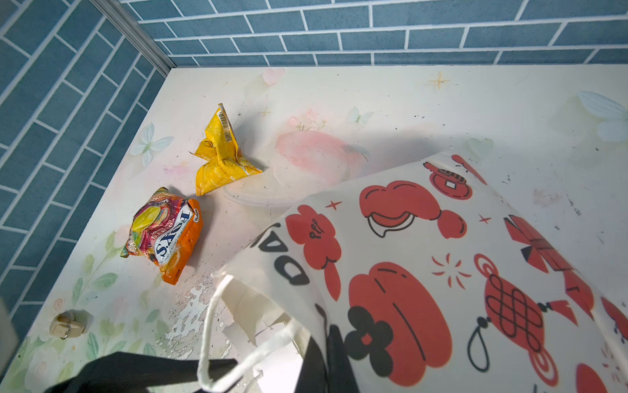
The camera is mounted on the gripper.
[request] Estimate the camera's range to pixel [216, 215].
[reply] About 16.4 in from the camera.
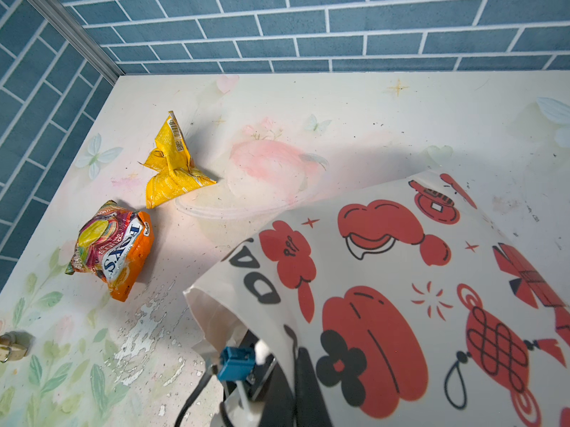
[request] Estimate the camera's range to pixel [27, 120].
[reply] About 20.3 in from the camera.
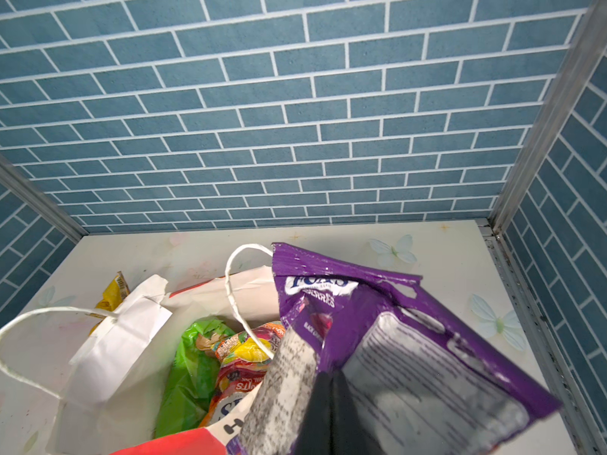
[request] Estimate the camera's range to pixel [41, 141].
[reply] About 25.5 in from the camera.
